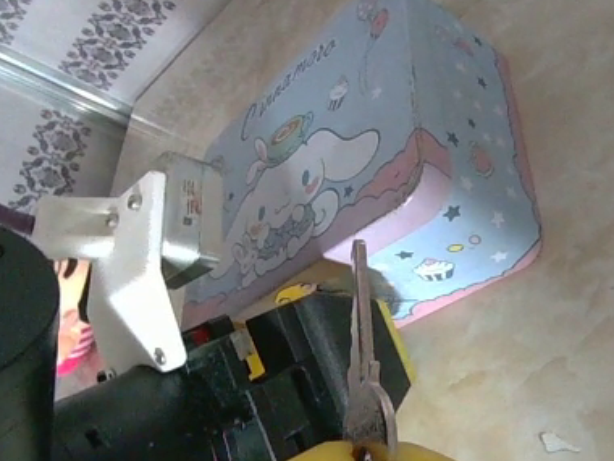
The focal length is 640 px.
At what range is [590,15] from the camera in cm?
27.3

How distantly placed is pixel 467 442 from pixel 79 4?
2.370 ft

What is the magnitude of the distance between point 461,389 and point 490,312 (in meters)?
0.034

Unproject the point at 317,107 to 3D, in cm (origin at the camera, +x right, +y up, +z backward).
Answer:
(0.5, 5.5, -28.9)

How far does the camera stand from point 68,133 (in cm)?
92.9

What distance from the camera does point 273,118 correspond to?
1.055 ft

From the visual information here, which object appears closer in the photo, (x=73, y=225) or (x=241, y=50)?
(x=73, y=225)

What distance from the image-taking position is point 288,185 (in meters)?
0.287

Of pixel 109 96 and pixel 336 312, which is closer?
pixel 336 312

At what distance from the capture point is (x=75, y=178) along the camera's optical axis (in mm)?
917

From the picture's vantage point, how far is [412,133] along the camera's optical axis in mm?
224

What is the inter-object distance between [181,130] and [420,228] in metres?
0.519

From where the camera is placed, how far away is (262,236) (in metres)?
0.290

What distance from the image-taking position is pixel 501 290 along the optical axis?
262mm

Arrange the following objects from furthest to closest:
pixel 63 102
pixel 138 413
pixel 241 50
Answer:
pixel 63 102, pixel 241 50, pixel 138 413

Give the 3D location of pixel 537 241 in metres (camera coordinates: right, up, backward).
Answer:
(0.093, -0.005, -0.250)

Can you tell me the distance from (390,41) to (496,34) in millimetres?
93
